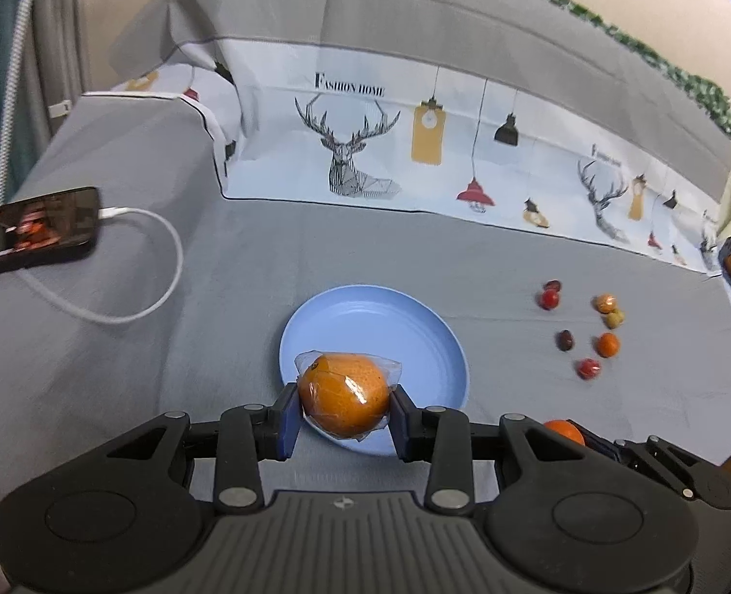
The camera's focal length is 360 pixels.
**Question:** Where in the image do you see an empty blue plate, and how far from the camera (in centimetres)? Answer "missing" if you can't see it.
**Answer:** (382, 326), 41.7cm

**Question:** Work out how far the point at (395, 68) is from the camera's viewpoint. I need it in centimetres. Tell me briefly.
**Answer:** It's 56.0cm away.

**Question:** Check whether the camera can see a deer-print cloth. (yes/no)
**Answer:** yes

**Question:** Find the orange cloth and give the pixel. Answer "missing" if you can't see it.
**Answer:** missing

